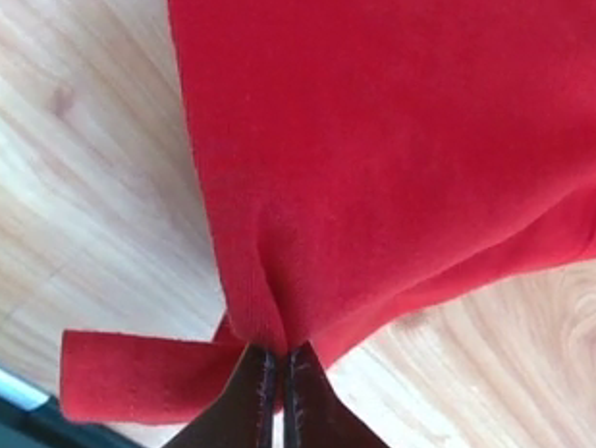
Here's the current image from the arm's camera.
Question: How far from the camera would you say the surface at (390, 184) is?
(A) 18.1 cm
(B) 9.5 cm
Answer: (A) 18.1 cm

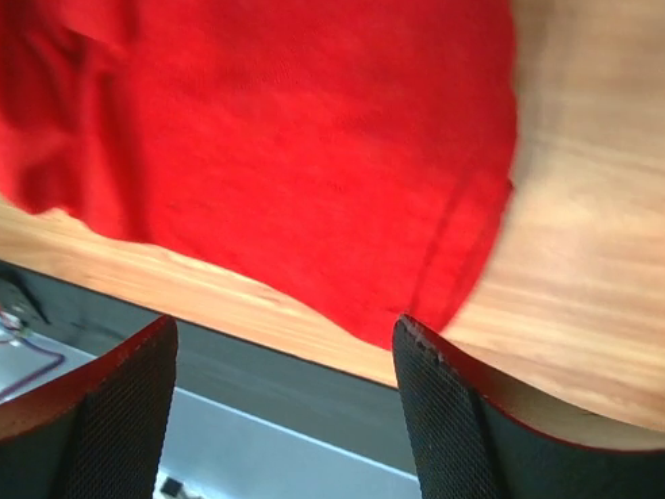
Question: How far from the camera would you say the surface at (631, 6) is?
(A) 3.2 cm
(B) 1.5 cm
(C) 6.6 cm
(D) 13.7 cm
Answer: (D) 13.7 cm

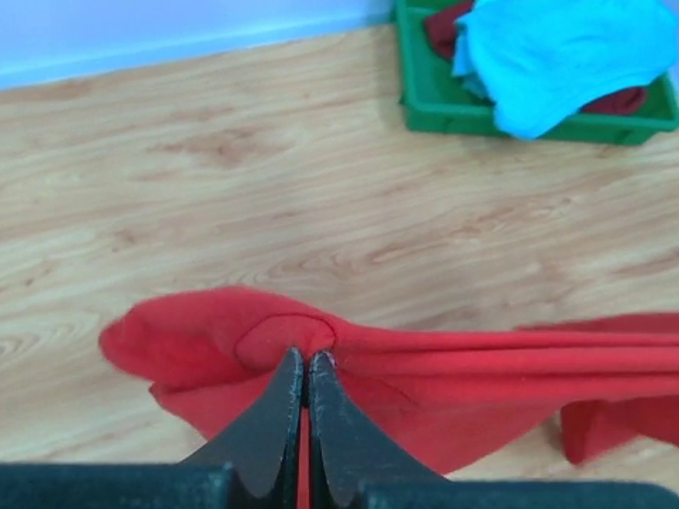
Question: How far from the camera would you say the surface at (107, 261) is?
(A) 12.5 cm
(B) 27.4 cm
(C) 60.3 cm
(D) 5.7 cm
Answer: (C) 60.3 cm

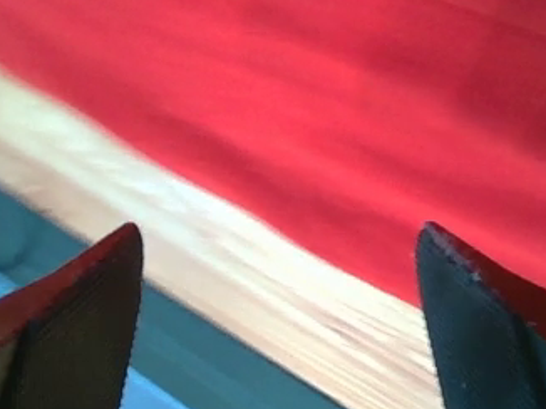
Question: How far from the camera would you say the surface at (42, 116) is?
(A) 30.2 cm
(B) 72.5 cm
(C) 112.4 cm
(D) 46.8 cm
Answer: (A) 30.2 cm

